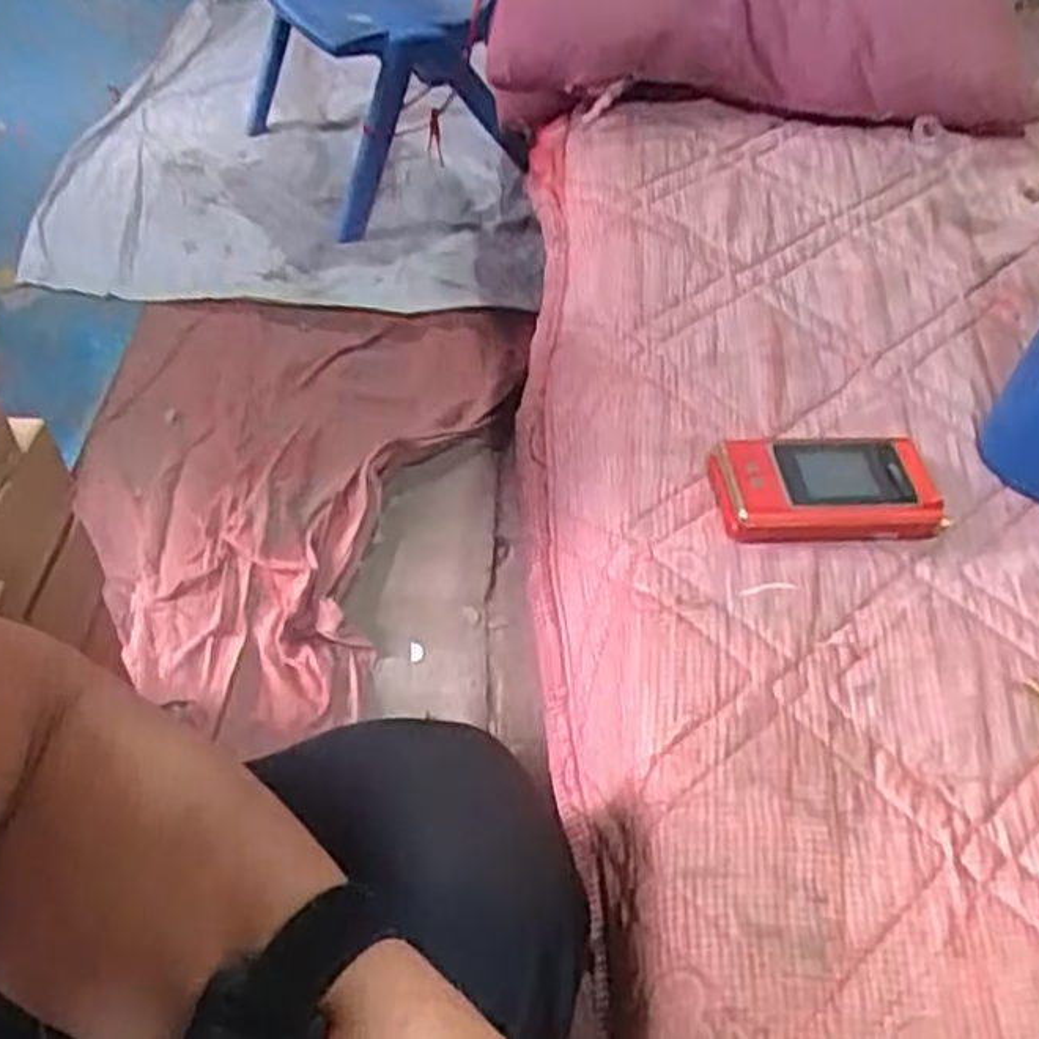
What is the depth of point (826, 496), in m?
0.492
